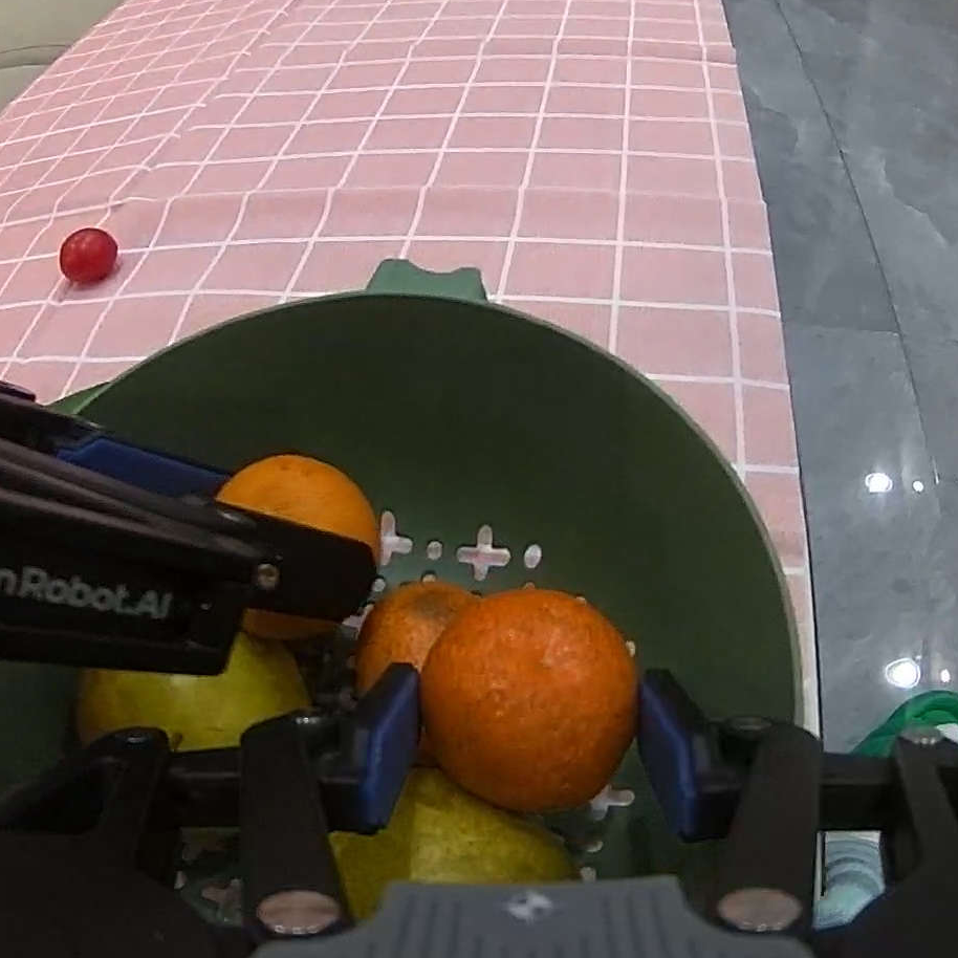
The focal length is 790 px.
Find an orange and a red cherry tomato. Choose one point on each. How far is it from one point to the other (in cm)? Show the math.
Orange: pixel (528, 684), depth ≈ 12.9 cm
Red cherry tomato: pixel (91, 249), depth ≈ 32.9 cm
Difference across the image ≈ 26.6 cm
Depth difference = 32.9 − 12.9 = 20.0 cm
Distance = √(difference across the image² + depth difference²) = √(26.6² + 20.0²) = 33.3 cm
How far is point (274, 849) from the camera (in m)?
0.07
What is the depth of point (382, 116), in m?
0.40
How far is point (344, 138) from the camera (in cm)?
39.2
